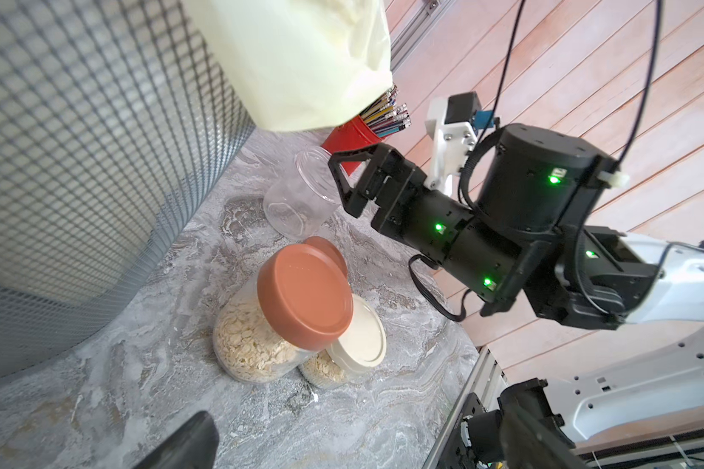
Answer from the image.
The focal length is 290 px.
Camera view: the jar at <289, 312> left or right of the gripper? left
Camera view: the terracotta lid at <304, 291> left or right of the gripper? left
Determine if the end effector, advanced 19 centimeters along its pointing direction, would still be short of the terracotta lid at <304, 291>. no
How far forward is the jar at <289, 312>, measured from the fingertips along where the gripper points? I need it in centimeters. 10.0 centimeters
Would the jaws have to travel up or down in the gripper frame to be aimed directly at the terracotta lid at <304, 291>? down
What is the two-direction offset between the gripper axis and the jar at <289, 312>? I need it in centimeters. 4.9 centimeters to the left, then 3.3 centimeters down
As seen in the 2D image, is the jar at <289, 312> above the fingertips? yes
